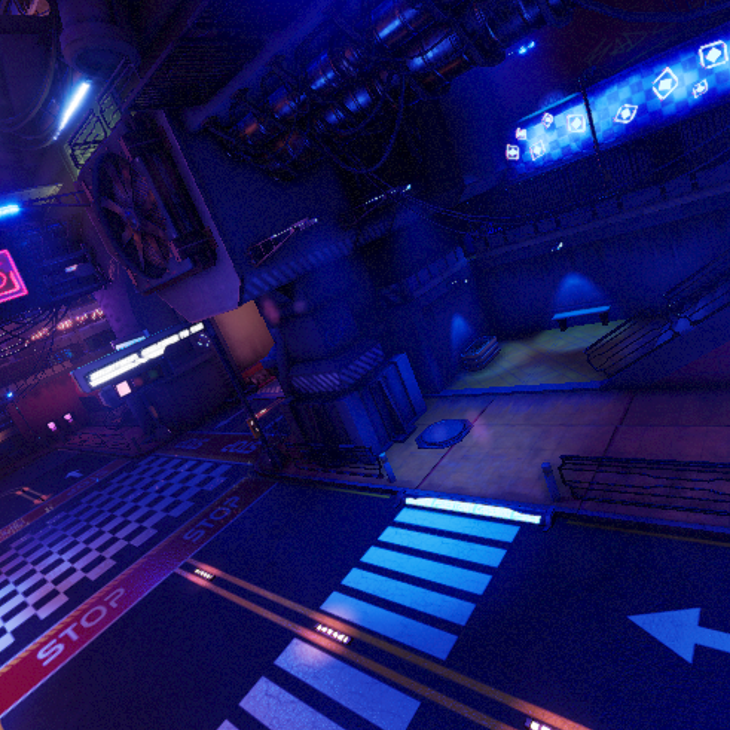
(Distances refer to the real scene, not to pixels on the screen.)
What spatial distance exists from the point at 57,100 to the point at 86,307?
2924 centimetres

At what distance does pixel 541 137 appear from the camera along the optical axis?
2565cm

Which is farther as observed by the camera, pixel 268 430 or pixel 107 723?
pixel 268 430

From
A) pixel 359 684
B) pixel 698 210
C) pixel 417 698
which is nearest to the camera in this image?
pixel 417 698

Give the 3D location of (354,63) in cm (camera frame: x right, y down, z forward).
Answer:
(-24, -673, 1054)

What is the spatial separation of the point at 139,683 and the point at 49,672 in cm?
392

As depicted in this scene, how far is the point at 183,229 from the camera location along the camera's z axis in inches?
521

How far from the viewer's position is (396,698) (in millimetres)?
9076

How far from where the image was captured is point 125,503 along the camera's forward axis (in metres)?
24.1

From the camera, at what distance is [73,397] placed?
48494 mm

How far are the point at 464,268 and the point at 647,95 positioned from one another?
11410 mm

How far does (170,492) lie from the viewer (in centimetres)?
2311

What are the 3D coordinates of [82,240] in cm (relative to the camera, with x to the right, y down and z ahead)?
(-1838, -813, 3064)

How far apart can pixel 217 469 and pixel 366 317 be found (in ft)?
35.3

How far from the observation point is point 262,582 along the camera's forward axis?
13902 mm

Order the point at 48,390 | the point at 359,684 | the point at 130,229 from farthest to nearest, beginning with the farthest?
1. the point at 48,390
2. the point at 130,229
3. the point at 359,684

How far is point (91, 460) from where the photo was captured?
3504cm

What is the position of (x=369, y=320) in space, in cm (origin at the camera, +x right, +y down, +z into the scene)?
(18, -197, 2085)

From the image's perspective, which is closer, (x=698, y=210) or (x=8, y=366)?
(x=698, y=210)

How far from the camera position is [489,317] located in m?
24.9

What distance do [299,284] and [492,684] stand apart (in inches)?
492

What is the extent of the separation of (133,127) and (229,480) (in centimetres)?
1482

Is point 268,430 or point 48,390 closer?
point 268,430
